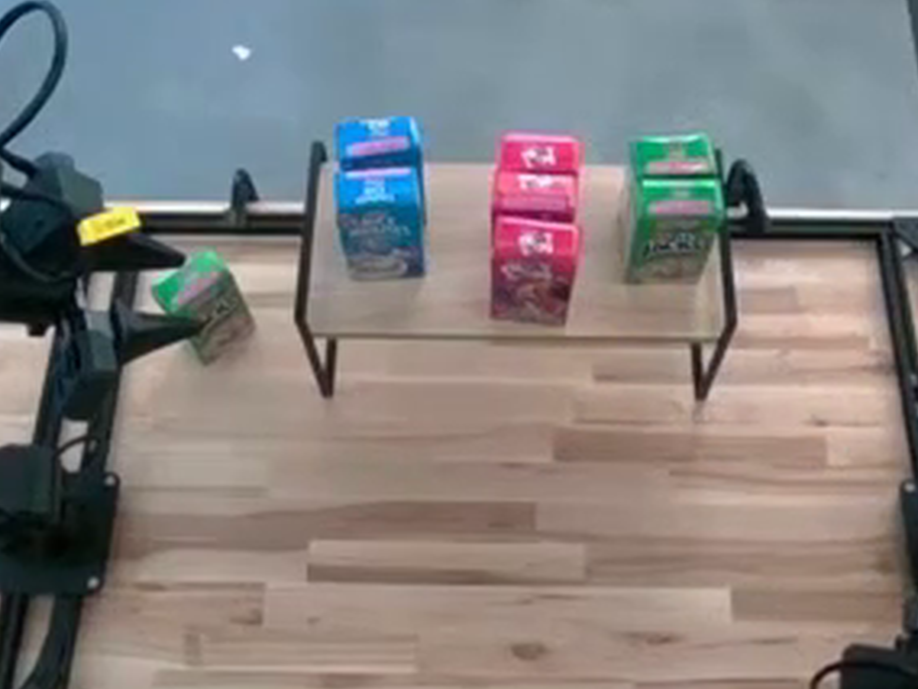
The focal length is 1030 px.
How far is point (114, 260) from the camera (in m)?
0.704
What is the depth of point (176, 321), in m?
0.678
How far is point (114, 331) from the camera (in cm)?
61.8
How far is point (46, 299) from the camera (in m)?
0.626
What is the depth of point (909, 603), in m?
0.843
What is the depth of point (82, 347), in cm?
60.3
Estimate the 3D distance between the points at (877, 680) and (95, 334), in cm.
61.0
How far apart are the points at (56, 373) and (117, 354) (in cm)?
4.4
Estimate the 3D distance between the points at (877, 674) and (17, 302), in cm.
65.9
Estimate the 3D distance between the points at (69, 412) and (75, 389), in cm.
2.1
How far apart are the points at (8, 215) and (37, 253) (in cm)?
4.1
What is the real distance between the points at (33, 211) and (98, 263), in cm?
10.6
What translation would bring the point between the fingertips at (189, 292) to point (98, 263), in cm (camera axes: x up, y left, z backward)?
1.9, 5.9, 1.0
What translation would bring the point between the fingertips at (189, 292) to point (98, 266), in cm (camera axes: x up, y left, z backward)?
1.7, 6.0, 0.7
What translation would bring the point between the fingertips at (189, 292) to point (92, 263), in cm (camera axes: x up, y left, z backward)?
1.9, 6.3, 1.1
